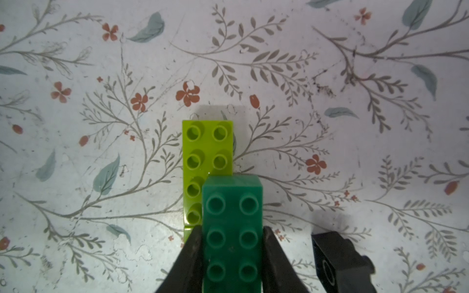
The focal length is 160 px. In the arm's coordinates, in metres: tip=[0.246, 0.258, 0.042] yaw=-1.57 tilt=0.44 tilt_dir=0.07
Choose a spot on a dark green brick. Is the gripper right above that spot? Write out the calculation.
Dark green brick: pixel (232, 210)
Where the gripper would land: (233, 237)
Error right in the image ~ -0.001 m
Error up in the image ~ 0.020 m
Image right, in the arm's axes = (cos(yaw), sin(yaw)) = (cos(-1.57), sin(-1.57)) = (0.001, -1.000)
Image up, in the arm's axes = (-sin(yaw), cos(yaw)) = (1.000, 0.001)
Move = error right * image right + error up * image up = -0.001 * (0.001, -1.000) + 0.020 * (1.000, 0.001) = (0.020, 0.001) m
New position = tip + move = (0.246, 0.258) + (0.020, 0.001) = (0.266, 0.259) m
Distance to move = sqrt(0.020**2 + 0.001**2) = 0.02002 m
Lined up (within 0.02 m)? 0.02002 >= 0.02, so no
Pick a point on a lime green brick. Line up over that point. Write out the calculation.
Lime green brick: pixel (206, 147)
Where the gripper would land: (233, 237)
Error right in the image ~ -0.018 m
Error up in the image ~ 0.048 m
Image right, in the arm's axes = (cos(yaw), sin(yaw)) = (cos(-1.57), sin(-1.57)) = (0.001, -1.000)
Image up, in the arm's axes = (-sin(yaw), cos(yaw)) = (1.000, 0.001)
Move = error right * image right + error up * image up = -0.018 * (0.001, -1.000) + 0.048 * (1.000, 0.001) = (0.048, 0.018) m
New position = tip + move = (0.246, 0.258) + (0.048, 0.018) = (0.294, 0.276) m
Distance to move = sqrt(0.048**2 + 0.018**2) = 0.051 m
Lined up already (within 0.02 m)? 0.051 >= 0.02, so no
